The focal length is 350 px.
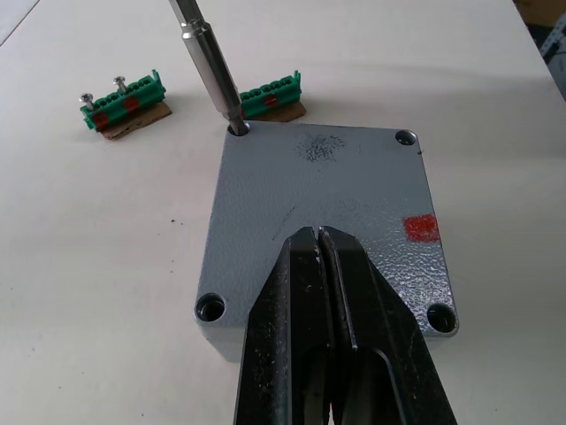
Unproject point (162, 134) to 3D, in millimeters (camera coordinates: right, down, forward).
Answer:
(-72, -46, 206)

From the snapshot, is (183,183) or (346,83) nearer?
(183,183)

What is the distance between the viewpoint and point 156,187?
0.185 m

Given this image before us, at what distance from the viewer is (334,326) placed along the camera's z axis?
66 mm

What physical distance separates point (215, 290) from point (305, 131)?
67 millimetres

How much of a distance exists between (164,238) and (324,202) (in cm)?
9.2

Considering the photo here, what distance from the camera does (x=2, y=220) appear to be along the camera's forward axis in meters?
0.172

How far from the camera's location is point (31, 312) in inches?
5.83

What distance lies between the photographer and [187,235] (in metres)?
0.169

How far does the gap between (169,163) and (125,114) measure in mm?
42

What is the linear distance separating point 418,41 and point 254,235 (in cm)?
23.3

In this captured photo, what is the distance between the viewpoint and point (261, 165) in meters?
0.120

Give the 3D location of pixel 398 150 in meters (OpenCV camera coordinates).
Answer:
(0.041, -0.022, 0.125)

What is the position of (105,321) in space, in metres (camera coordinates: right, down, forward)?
(-0.076, 0.047, 0.147)

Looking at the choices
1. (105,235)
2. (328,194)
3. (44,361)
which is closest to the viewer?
(328,194)

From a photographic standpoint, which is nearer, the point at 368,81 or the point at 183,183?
the point at 183,183

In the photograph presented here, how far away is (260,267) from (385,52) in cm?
21.6

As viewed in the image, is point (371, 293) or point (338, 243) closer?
point (371, 293)

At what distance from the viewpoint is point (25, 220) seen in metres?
0.172

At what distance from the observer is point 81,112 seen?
0.213m

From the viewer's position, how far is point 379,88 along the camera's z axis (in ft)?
0.753

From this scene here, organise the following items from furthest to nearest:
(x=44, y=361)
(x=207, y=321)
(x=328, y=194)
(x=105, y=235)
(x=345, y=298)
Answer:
(x=105, y=235), (x=44, y=361), (x=328, y=194), (x=207, y=321), (x=345, y=298)

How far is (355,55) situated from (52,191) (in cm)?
21.1
